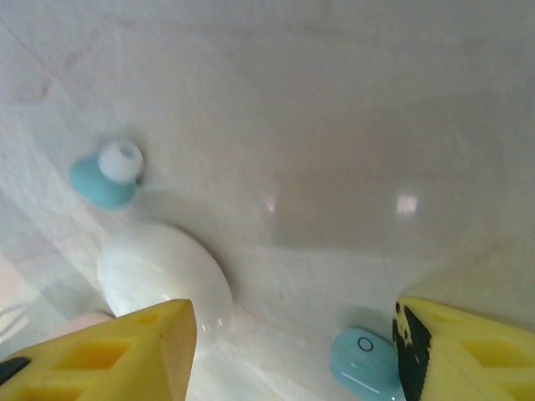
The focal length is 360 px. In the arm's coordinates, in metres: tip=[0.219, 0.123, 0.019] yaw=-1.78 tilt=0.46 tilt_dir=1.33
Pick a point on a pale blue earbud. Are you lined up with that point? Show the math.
Pale blue earbud: pixel (363, 364)
Where the gripper would land: (312, 288)
Error right in the image ≈ 0.018 m
Error up in the image ≈ -0.014 m
Image right, in the arm's axes = (cos(yaw), sin(yaw)) = (cos(-1.78), sin(-1.78)) = (-0.208, -0.978)
Image up, in the arm's axes = (-sin(yaw), cos(yaw)) = (0.978, -0.208)
Move = error right × image right + error up × image up = 0.018 × (-0.208, -0.978) + (-0.014) × (0.978, -0.208) = (-0.017, -0.015) m
Target = tip + move = (0.219, 0.123) + (-0.017, -0.015) = (0.202, 0.108) m
Length of the move = √((-0.017)² + (-0.015)²) = 0.023 m
Lined up (within 0.02 m)? 0.023 ≥ 0.02, so no
